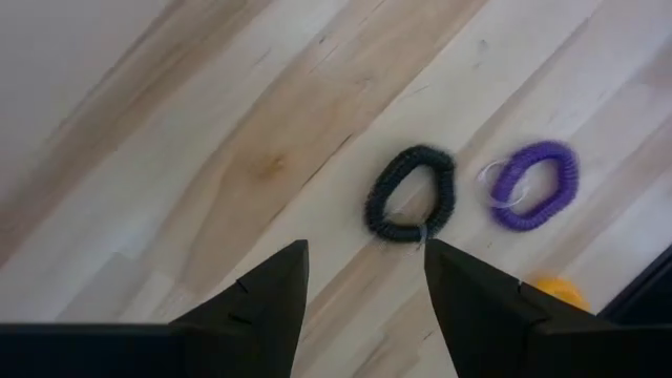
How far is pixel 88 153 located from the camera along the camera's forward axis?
128 millimetres

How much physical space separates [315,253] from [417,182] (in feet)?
0.20

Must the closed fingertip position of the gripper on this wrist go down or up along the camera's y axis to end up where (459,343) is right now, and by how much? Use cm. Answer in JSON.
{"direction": "down", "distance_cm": 1.9}

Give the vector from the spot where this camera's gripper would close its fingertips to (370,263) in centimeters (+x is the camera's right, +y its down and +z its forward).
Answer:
(0.6, 1.8, 6.8)

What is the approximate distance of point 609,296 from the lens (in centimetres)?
24.2

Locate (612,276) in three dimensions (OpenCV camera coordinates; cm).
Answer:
(19.1, 5.9, 23.5)

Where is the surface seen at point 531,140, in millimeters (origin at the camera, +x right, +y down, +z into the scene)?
(101, -27, 178)

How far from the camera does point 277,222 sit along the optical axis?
0.16m

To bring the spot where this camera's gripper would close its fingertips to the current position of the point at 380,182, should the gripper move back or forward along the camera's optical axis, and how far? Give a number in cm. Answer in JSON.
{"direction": "forward", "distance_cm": 4.7}

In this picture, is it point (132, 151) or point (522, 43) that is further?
point (522, 43)

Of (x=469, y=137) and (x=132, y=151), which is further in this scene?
(x=469, y=137)

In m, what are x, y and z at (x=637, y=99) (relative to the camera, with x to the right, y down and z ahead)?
(0.166, -0.052, 0.187)

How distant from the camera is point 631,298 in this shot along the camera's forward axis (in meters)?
0.25

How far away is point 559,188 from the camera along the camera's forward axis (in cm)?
19.1

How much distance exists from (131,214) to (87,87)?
0.166 ft

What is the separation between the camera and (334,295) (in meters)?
0.18

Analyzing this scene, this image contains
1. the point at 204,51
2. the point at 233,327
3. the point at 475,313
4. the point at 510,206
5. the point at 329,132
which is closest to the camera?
the point at 233,327

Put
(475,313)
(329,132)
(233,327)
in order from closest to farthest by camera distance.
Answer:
(233,327)
(475,313)
(329,132)

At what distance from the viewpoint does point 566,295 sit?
0.22 meters

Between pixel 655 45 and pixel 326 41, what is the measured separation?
0.584ft

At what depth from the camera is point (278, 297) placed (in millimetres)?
69

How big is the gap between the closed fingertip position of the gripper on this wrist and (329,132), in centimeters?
6.2

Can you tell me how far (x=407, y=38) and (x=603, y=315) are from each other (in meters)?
0.25

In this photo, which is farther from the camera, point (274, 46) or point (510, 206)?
point (510, 206)

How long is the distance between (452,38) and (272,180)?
0.331 feet

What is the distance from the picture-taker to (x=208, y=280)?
0.16m
